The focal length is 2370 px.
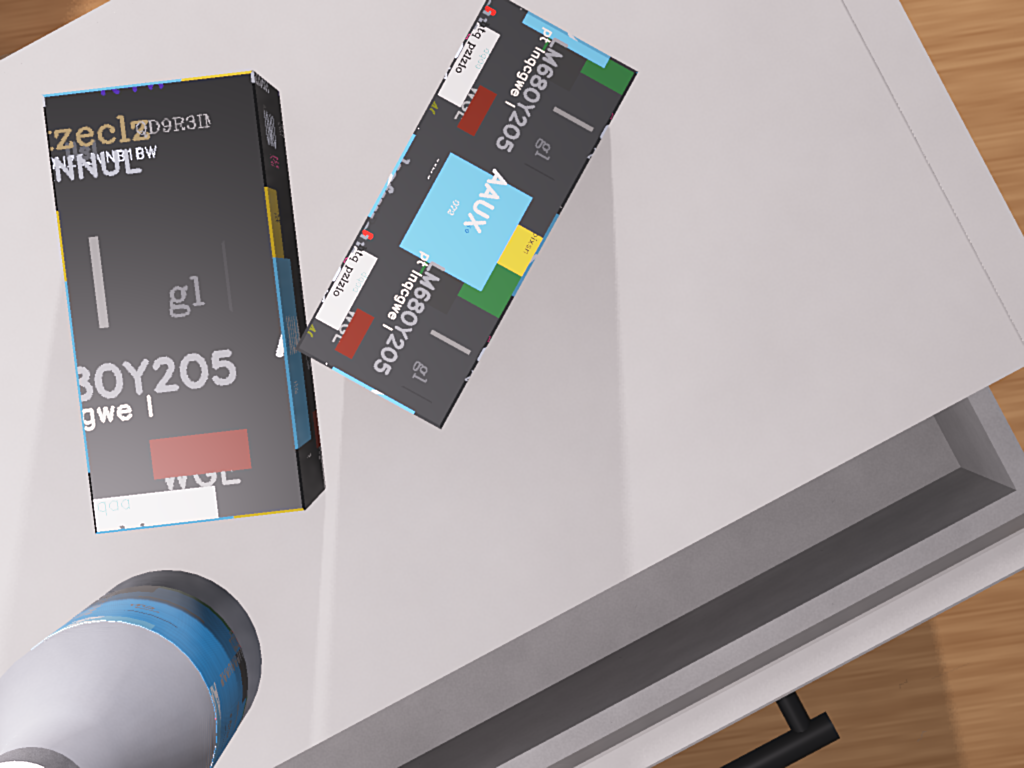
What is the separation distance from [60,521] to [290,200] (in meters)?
0.127

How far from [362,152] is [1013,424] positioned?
55.6 cm

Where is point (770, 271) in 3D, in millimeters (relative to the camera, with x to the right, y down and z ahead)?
(82, -36, 755)

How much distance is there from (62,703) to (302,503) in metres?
0.117

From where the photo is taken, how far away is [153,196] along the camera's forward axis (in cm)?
67.9

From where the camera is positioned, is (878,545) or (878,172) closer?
(878,172)

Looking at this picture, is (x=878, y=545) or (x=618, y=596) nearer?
(x=878, y=545)

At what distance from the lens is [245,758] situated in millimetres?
762

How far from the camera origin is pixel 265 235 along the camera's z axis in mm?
679

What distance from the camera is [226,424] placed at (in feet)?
2.237

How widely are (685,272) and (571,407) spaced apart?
5.6 cm

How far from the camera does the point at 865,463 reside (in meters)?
0.900

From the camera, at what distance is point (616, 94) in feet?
1.887

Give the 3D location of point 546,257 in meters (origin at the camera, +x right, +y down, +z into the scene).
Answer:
(0.011, -0.040, 0.755)

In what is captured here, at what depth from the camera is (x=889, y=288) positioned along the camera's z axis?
2.477 ft

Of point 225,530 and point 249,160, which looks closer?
point 249,160

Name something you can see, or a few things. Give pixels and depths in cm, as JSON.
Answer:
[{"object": "box", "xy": [466, 210], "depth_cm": 57.6}]

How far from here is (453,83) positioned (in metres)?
0.575
